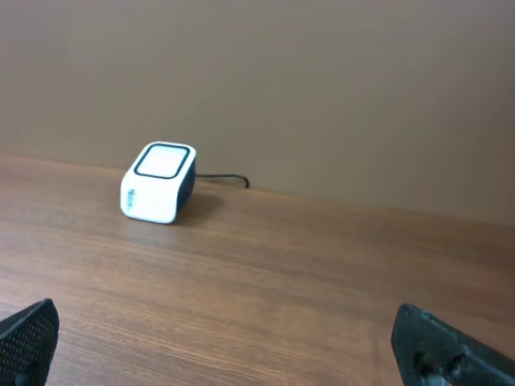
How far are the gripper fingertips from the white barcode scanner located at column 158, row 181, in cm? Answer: 41.8 cm from the fingertips.
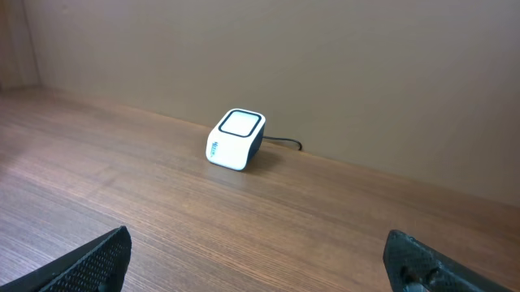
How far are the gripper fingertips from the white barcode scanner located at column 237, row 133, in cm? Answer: 43.0 cm from the fingertips.
